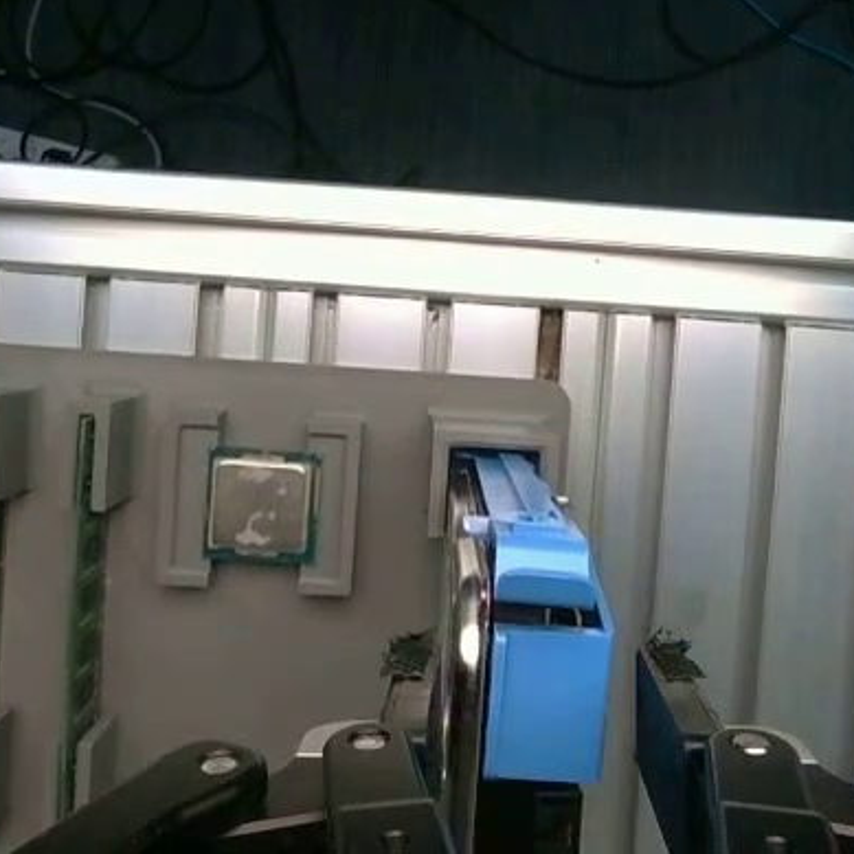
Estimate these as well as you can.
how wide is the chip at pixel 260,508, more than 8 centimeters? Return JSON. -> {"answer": false}
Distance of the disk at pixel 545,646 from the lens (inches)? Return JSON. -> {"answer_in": 5.8}
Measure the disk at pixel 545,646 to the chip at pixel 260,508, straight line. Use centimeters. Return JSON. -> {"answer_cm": 15.8}
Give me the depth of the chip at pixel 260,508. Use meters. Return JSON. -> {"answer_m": 0.284}
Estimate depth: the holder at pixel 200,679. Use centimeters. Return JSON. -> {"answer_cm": 29.5}
